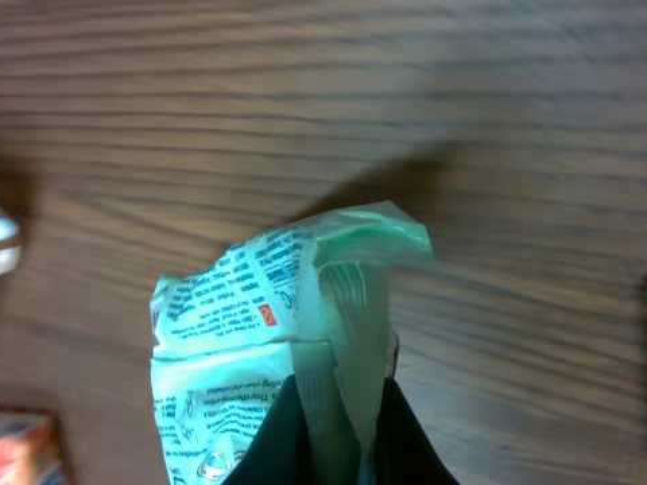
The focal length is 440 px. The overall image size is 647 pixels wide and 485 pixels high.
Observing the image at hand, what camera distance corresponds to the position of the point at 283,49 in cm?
15.9

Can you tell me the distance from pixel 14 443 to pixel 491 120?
0.897 feet

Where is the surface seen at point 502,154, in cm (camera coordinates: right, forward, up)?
(6.2, 14.6, 3.0)

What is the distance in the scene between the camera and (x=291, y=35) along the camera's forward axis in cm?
15.7

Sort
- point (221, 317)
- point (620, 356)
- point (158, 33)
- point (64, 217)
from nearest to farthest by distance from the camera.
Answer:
point (221, 317) → point (620, 356) → point (158, 33) → point (64, 217)

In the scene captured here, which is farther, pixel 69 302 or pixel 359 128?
pixel 69 302

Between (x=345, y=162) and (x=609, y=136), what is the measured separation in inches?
3.52

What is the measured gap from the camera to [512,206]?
149 millimetres

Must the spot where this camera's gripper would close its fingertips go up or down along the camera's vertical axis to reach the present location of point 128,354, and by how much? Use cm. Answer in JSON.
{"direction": "down", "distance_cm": 2.2}

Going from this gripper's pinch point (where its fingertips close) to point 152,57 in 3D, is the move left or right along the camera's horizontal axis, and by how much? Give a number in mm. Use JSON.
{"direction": "left", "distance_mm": 74}

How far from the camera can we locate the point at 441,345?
6.77 inches

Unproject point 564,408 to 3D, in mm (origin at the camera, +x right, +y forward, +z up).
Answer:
(94, 163, -65)

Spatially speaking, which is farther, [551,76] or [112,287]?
[112,287]

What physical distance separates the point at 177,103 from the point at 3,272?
5.14 inches

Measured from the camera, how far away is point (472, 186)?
0.152 meters

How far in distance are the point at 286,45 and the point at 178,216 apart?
0.085 metres

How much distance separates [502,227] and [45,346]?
0.237m

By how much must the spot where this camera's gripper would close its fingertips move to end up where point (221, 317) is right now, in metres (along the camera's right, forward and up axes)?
(-0.034, 0.025, 0.014)

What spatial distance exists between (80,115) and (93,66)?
0.022 meters

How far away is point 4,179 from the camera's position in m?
0.218

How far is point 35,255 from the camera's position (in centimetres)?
22.5

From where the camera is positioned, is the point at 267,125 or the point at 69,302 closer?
the point at 267,125

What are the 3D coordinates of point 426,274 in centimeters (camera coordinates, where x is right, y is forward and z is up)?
(4.0, 16.6, -1.2)

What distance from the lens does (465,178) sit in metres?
0.152

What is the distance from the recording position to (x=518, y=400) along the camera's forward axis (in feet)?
0.551

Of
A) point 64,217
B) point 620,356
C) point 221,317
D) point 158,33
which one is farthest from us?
point 64,217

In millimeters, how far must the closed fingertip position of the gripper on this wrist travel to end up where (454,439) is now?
111
